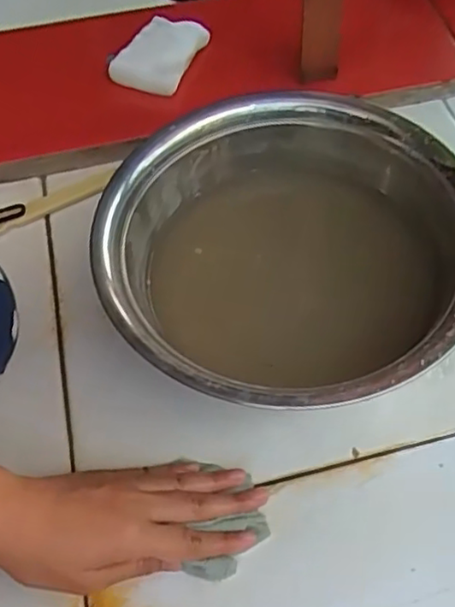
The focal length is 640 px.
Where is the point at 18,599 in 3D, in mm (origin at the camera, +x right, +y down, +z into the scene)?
(-131, 187, 409)

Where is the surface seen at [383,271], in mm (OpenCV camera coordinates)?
(126, -26, 512)

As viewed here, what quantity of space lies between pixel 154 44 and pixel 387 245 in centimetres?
32.0

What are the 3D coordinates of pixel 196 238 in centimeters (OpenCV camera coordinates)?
(-2.4, -5.1, 50.8)

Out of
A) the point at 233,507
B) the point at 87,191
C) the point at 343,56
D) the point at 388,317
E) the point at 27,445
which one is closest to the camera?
the point at 233,507

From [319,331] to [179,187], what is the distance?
16.7 cm

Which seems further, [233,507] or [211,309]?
[211,309]

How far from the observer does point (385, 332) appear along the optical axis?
1.703 ft

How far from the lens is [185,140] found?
511mm

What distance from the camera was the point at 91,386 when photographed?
0.500 meters

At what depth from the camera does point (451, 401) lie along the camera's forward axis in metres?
0.459

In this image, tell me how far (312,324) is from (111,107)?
1.061 ft

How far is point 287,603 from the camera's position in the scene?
0.400m

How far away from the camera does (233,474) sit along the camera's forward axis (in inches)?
17.08

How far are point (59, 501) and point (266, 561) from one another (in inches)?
5.38

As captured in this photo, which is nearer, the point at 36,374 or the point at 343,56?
the point at 36,374

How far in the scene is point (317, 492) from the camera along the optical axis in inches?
17.04

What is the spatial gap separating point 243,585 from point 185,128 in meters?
0.334

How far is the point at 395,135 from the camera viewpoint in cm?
50.0

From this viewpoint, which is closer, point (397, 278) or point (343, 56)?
point (397, 278)

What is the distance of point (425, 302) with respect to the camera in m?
0.492

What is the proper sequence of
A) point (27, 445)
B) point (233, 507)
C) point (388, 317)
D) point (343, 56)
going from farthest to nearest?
1. point (343, 56)
2. point (388, 317)
3. point (27, 445)
4. point (233, 507)

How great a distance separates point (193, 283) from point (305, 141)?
0.488ft
